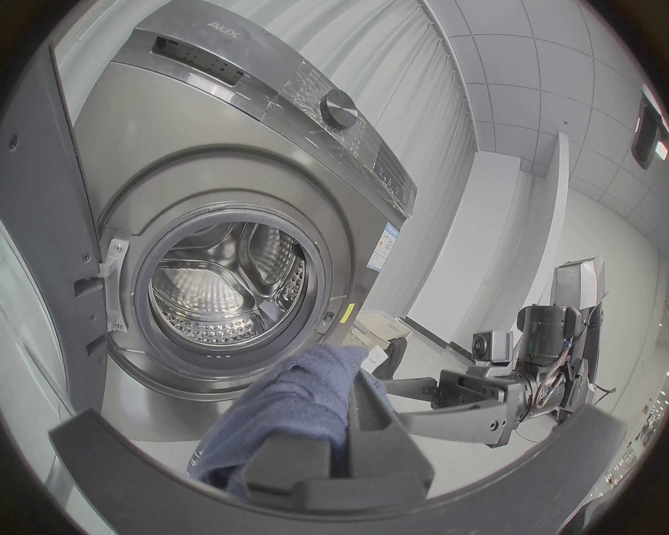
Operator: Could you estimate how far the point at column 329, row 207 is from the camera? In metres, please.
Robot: About 0.29 m
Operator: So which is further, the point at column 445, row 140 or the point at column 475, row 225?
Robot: The point at column 475, row 225
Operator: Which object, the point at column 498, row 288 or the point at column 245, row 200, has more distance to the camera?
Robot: The point at column 498, row 288
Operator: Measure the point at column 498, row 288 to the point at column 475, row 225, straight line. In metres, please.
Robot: About 0.88 m
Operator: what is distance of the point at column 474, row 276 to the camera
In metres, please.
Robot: About 1.97 m
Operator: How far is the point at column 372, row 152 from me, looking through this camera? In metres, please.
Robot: About 0.28 m
